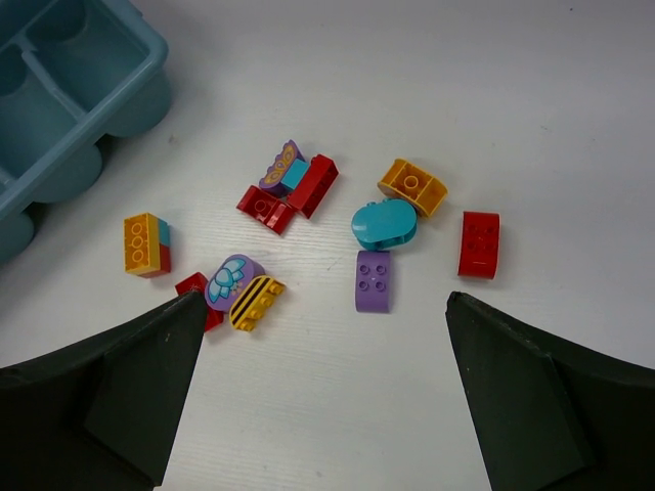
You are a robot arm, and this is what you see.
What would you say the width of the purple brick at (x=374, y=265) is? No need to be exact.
3 centimeters
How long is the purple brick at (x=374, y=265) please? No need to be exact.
6 centimeters
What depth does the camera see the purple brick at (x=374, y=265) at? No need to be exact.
39 centimeters
